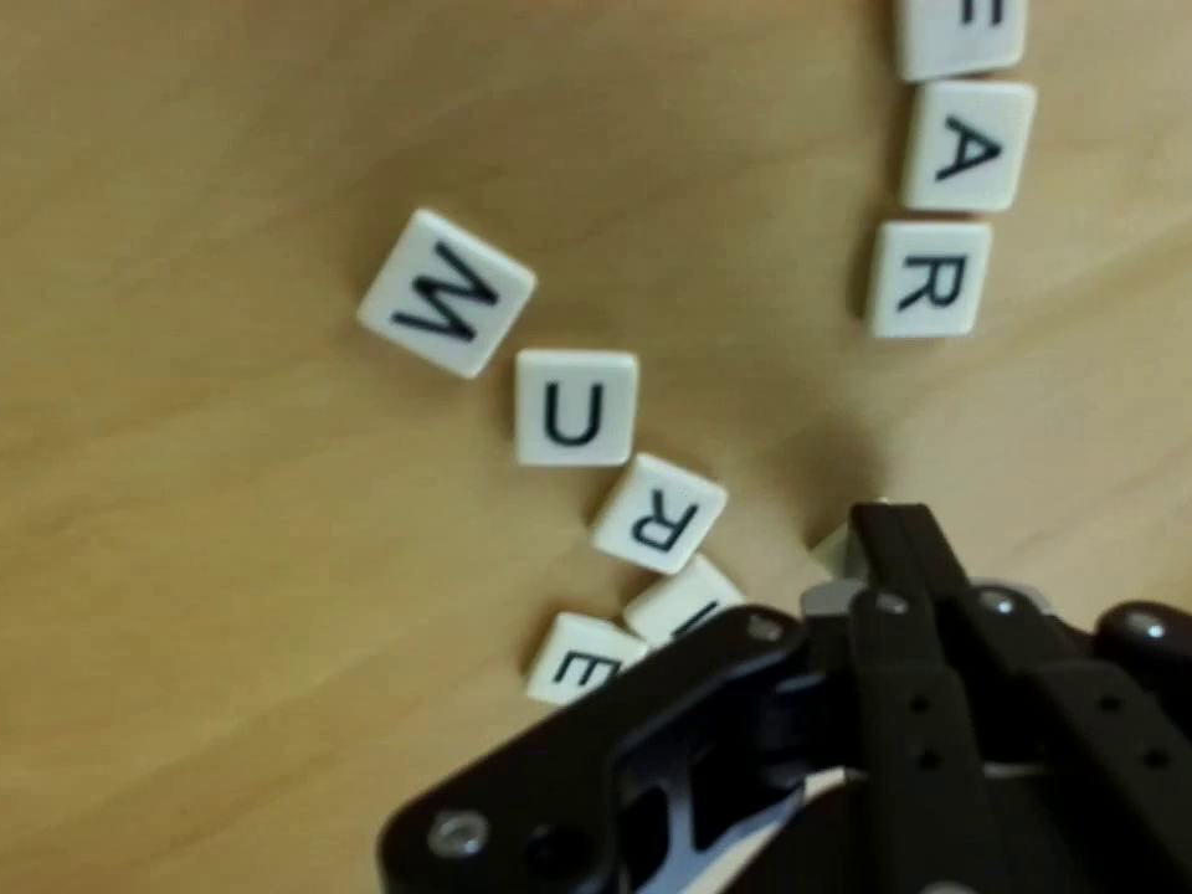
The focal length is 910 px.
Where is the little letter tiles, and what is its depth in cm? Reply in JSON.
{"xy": [576, 411], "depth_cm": 14.1}
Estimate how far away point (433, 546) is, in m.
0.15
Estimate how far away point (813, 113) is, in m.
0.13
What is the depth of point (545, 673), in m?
0.17
